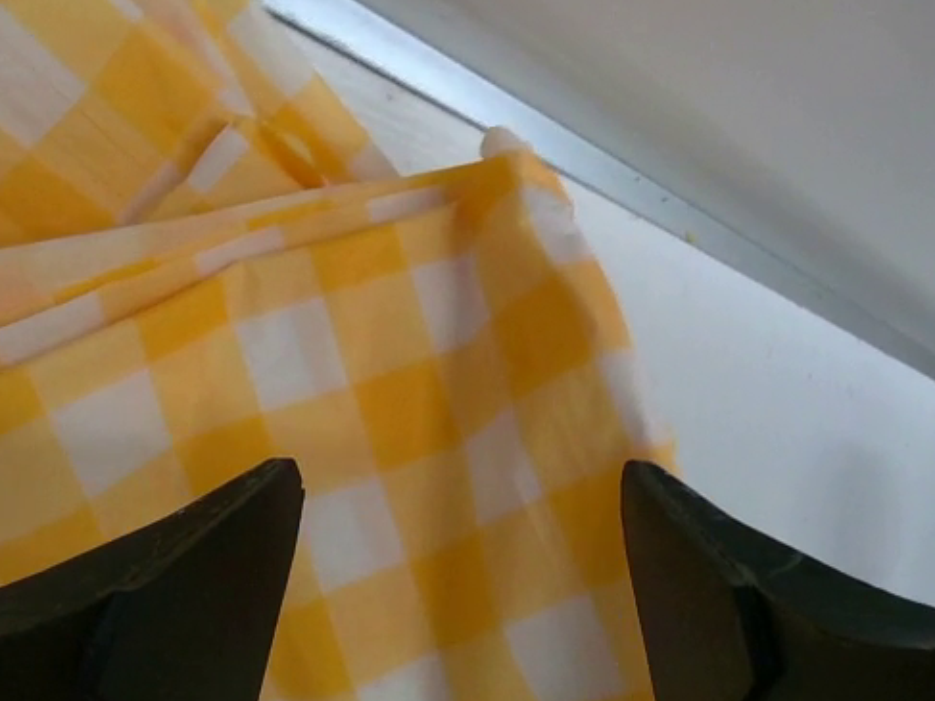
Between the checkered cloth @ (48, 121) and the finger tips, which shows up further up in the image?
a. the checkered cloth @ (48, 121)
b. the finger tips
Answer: a
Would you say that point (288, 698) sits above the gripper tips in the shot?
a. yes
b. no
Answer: b
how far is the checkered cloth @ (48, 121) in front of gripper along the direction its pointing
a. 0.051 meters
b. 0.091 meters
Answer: b
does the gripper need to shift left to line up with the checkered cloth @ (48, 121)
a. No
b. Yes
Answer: b
